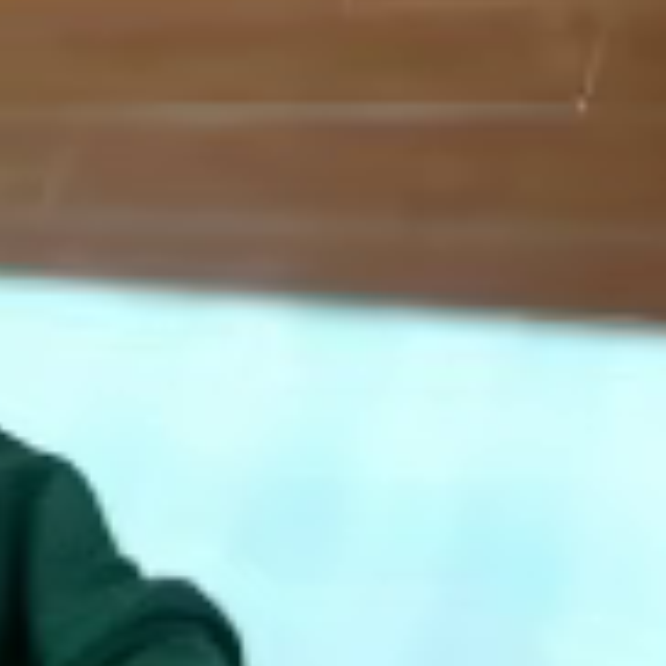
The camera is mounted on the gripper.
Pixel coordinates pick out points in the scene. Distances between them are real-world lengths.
The distance of the spot at pixel 501,435 from the spot at pixel 530,230 is about 82 mm.
Seen from the camera, the spot at pixel 76,435 lies at a depth of 621 mm.
The spot at pixel 501,435 sits 570 mm from the camera.
